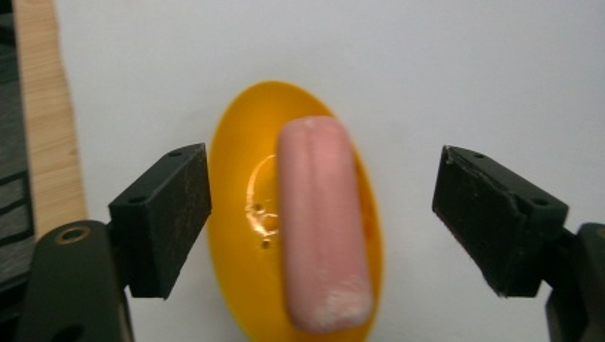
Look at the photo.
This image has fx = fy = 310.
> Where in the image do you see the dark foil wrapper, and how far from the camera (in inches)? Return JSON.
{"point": null, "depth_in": null}
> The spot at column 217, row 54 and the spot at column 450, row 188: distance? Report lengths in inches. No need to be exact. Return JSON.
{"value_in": 7}
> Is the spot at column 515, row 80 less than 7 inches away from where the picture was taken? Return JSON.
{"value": false}
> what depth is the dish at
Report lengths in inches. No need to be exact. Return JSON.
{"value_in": 6}
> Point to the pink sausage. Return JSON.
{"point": [321, 223]}
